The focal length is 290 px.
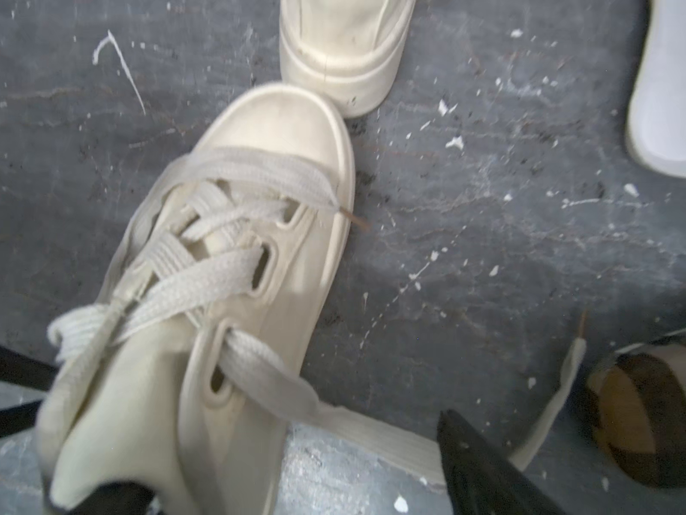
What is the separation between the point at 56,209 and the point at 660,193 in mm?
384

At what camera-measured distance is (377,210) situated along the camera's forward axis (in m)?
0.18

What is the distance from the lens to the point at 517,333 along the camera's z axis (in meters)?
0.18

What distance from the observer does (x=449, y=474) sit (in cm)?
8.7

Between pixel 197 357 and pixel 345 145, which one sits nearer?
pixel 197 357

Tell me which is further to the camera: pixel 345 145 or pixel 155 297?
pixel 345 145

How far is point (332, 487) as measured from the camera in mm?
158

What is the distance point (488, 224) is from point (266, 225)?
5.53 inches

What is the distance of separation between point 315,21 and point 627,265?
0.724ft

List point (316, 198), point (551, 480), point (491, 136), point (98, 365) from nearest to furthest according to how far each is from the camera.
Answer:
1. point (98, 365)
2. point (316, 198)
3. point (551, 480)
4. point (491, 136)

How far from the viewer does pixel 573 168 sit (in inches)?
7.73

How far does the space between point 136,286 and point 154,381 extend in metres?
0.03

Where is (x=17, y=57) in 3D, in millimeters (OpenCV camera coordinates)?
(-230, -132, 186)

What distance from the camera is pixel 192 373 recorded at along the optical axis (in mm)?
81

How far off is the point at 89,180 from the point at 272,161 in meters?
0.14

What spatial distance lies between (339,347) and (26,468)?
18.7 centimetres

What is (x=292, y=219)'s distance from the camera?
0.405 ft

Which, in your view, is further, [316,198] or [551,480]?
[551,480]

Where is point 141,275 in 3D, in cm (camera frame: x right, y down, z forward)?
(-7.0, 0.6, 9.5)

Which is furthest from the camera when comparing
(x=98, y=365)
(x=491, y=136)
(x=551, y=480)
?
(x=491, y=136)

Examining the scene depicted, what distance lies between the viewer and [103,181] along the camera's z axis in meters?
0.18

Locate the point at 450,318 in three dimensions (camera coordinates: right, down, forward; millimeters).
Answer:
(63, 34, 177)

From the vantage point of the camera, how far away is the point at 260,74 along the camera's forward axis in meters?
0.19
